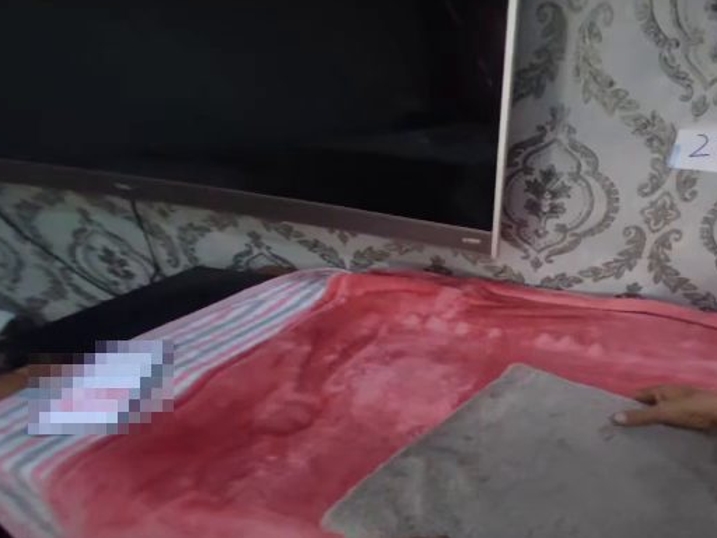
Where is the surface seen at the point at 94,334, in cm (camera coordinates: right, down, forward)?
(-34.1, 13.2, 80.3)

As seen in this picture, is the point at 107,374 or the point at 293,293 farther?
the point at 293,293

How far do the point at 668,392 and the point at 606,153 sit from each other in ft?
1.46

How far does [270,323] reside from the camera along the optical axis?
0.74 meters

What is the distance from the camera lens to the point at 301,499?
40.3 centimetres

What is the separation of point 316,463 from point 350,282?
38.9cm

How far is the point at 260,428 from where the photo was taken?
1.636 ft

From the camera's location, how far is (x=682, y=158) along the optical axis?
21.44 inches

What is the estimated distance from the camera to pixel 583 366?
1.696 feet

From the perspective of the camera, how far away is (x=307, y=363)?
592mm

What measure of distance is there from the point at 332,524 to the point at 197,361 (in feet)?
1.25

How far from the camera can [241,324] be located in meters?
0.75

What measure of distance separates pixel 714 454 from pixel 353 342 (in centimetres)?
46.8

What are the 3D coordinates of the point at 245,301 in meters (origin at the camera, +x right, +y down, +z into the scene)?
(-0.162, 0.074, 0.830)

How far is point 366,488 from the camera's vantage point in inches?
13.38

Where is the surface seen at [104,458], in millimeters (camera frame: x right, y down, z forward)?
(-224, 238, 507)

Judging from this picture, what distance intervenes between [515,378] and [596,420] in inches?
4.31

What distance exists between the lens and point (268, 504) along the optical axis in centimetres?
40.4

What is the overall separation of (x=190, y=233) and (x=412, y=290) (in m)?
0.52
